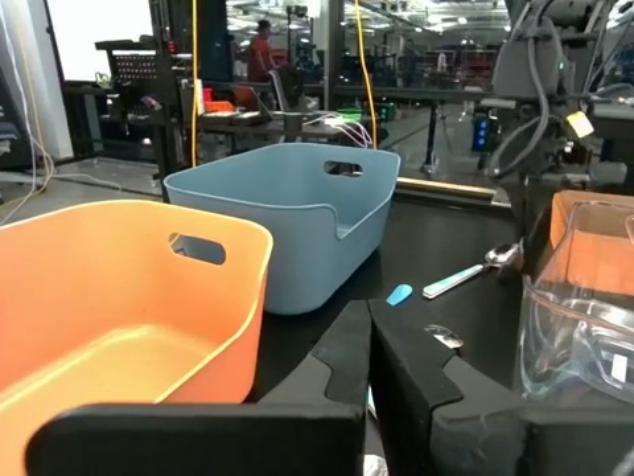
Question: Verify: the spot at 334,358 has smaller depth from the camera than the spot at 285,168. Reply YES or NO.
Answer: YES

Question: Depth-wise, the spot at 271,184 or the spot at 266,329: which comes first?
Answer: spot at 266,329

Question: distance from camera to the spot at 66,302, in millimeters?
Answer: 342

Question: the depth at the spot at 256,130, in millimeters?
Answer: 2257

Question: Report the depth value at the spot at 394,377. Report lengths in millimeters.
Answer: 76

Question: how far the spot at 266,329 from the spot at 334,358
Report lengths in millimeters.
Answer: 346

